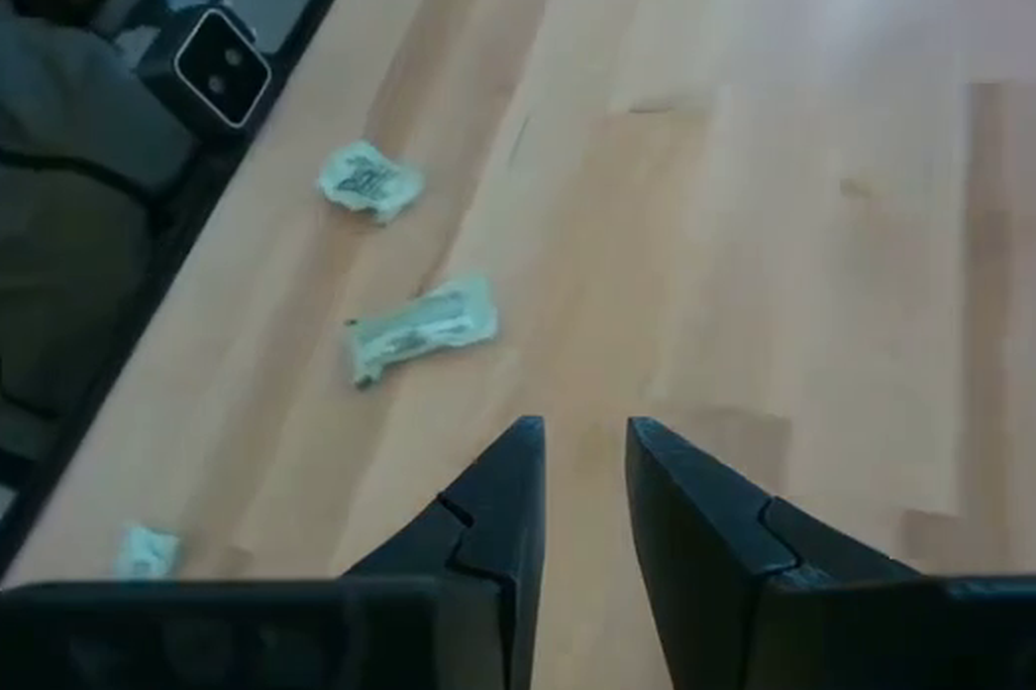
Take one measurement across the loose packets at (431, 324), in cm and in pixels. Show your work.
True size ≈ 5.5 cm
Edge pixels: (352, 355), (492, 301)
Apparent size = √((492 − 352)² + (355 − 301)²) = 150 px
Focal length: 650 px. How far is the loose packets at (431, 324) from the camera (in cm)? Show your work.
Depth = focal length × true size / apparent size = 650 × 5.5 / 150 = 23.8 cm
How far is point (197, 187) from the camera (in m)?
0.327
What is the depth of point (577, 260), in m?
0.237
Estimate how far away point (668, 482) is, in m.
0.080
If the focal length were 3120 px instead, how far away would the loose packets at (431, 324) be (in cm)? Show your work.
Depth = focal length × true size / apparent size = 3120 × 5.5 / 150 = 114.4 cm
